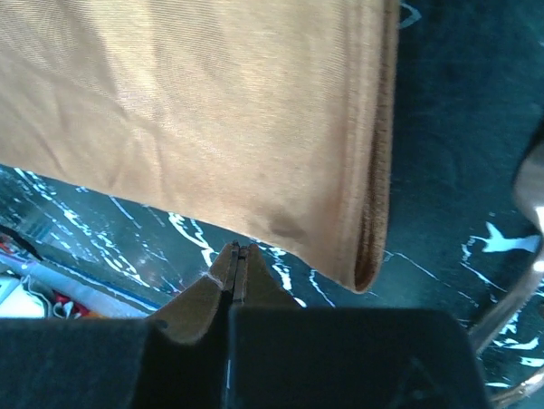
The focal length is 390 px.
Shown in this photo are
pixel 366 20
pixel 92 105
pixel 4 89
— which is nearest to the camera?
pixel 366 20

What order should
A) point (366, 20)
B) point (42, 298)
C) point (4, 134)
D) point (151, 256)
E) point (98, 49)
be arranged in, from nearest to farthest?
point (366, 20), point (98, 49), point (4, 134), point (151, 256), point (42, 298)

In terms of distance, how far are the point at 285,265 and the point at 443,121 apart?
11.9 cm

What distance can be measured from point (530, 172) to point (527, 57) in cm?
2.9

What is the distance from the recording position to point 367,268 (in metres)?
0.139

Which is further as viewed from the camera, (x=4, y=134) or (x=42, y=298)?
(x=42, y=298)

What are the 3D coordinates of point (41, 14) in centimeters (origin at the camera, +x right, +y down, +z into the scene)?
(-7.3, -6.0, 12.0)

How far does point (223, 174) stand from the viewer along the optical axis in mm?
149

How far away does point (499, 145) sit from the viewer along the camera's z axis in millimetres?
91

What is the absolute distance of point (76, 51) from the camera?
0.417 ft

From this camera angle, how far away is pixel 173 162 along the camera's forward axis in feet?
0.519

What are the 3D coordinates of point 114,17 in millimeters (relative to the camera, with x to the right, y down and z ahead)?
(-44, -52, 108)

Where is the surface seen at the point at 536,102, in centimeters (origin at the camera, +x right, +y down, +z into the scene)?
(5.3, -2.0, 7.9)

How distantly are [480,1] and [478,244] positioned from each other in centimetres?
7.5

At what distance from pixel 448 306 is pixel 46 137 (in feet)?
0.659

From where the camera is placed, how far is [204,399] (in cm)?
6.0

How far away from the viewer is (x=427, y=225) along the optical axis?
0.124m

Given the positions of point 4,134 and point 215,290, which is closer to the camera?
point 215,290

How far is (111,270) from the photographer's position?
0.380 meters

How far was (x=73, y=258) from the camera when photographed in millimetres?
424

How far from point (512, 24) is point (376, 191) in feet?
0.174

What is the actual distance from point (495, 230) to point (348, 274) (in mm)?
49
